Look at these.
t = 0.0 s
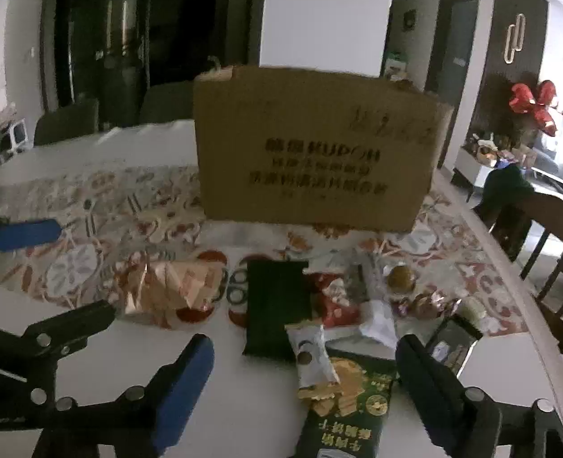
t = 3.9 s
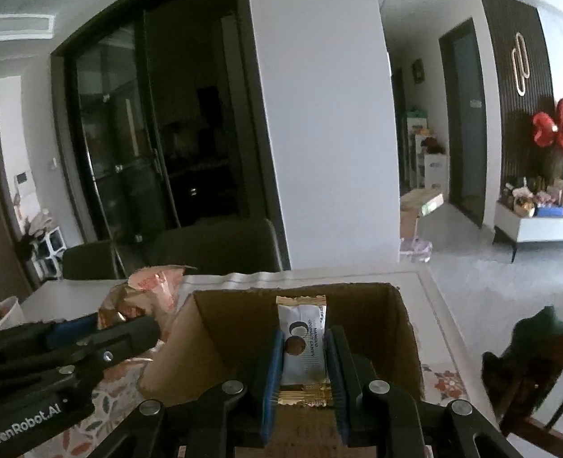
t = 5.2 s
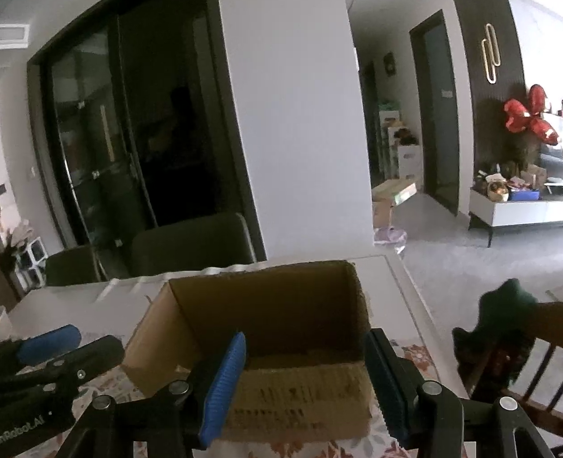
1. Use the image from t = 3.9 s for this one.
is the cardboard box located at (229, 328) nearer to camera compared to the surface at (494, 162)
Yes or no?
yes
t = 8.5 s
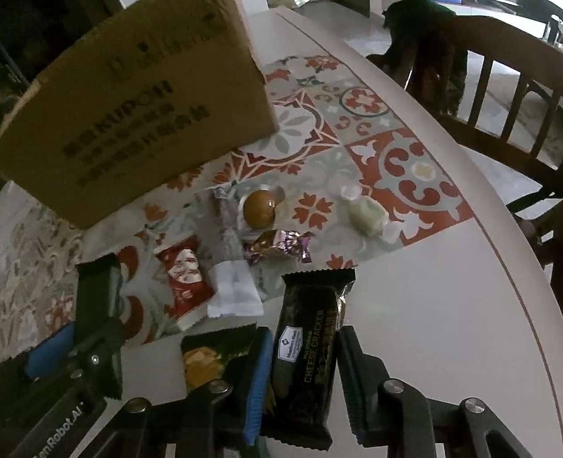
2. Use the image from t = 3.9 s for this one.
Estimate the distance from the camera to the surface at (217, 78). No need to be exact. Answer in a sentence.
The surface at (217, 78) lies at roughly 141 centimetres from the camera.
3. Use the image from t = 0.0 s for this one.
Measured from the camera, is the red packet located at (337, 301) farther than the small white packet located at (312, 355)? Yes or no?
yes
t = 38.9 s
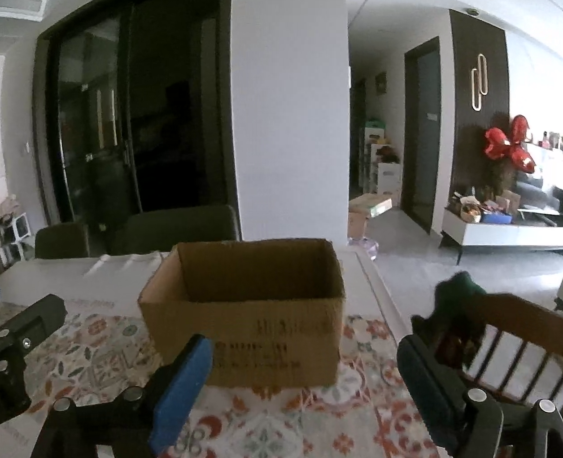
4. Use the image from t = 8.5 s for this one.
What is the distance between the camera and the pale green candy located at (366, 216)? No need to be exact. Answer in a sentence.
Measured from the camera, the pale green candy located at (366, 216) is 17 centimetres away.
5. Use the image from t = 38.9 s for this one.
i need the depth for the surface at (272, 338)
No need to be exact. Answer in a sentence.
Seen from the camera, the surface at (272, 338) lies at a depth of 28 centimetres.
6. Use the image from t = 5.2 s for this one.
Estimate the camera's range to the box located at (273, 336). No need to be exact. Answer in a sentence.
The box located at (273, 336) has a depth from the camera of 35 centimetres.
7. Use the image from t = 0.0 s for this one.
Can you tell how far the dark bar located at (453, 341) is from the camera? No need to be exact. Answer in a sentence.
Measured from the camera, the dark bar located at (453, 341) is 17 centimetres away.
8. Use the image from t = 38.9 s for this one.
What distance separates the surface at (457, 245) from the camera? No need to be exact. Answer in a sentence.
The surface at (457, 245) is at a depth of 204 centimetres.
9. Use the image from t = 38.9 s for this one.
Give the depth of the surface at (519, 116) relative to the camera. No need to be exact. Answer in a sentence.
The camera is separated from the surface at (519, 116) by 172 centimetres.
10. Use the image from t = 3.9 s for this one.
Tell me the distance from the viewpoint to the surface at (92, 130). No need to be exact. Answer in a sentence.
As far as I can tell, the surface at (92, 130) is 153 centimetres from the camera.
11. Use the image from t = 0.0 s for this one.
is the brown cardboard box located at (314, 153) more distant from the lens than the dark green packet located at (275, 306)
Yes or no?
yes
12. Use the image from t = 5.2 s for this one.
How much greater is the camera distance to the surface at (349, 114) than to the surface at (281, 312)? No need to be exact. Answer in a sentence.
Along the optical axis, the surface at (349, 114) is offset behind the surface at (281, 312) by 88 centimetres.
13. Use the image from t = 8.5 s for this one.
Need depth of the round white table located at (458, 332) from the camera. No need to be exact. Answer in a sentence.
Seen from the camera, the round white table located at (458, 332) lies at a depth of 13 centimetres.
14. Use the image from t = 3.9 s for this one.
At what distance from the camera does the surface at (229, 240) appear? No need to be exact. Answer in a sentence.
The camera sees the surface at (229, 240) at a depth of 70 centimetres.
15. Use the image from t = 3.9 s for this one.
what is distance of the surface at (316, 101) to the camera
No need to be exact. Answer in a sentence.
The surface at (316, 101) has a depth from the camera of 118 centimetres.
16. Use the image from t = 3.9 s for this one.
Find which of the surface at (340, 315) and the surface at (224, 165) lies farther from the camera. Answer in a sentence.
Out of the surface at (340, 315) and the surface at (224, 165), the one further from the camera is the surface at (224, 165).
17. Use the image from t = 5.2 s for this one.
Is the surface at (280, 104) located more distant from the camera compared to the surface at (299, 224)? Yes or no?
no
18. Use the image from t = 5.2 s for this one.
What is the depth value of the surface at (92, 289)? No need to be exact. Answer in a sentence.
Looking through the camera, the surface at (92, 289) is about 72 centimetres away.
